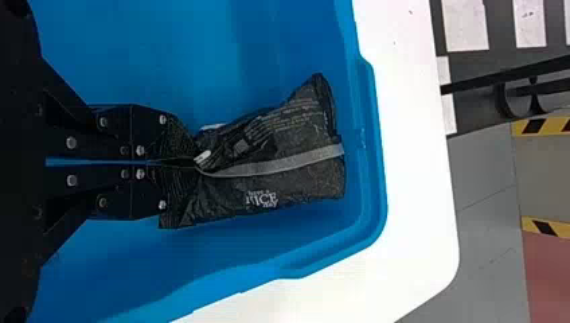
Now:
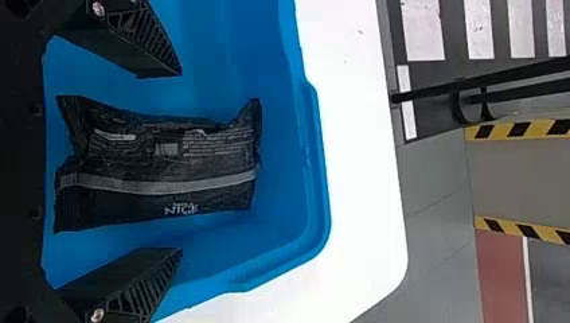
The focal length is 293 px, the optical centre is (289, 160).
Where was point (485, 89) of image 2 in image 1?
[536, 79]
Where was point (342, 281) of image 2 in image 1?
[389, 277]
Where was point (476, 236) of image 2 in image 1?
[523, 238]
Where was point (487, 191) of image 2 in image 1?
[536, 191]
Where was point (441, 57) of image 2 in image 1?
[485, 46]
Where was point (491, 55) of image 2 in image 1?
[542, 43]
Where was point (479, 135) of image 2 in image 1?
[527, 130]
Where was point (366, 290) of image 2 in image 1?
[414, 287]
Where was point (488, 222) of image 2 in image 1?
[538, 224]
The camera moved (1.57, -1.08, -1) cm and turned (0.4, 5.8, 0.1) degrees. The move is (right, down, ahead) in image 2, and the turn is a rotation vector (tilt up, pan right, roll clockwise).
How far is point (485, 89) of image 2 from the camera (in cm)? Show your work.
Same point in image 1: (536, 79)
Lens distortion: small
Corrected for the turn = (536, 79) rotated by (-0.4, -5.8, -0.1) degrees = (489, 87)
Parallax in x = 489 − 485 = 4 px, too small to triangulate
Depth by eye ≈ 207.7 cm
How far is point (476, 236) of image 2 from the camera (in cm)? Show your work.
Same point in image 1: (523, 238)
Lens distortion: small
Corrected for the turn = (523, 238) rotated by (-0.4, -5.8, -0.1) degrees = (478, 234)
Parallax in x = 478 − 476 = 2 px, too small to triangulate
Depth by eye ≈ 207.6 cm
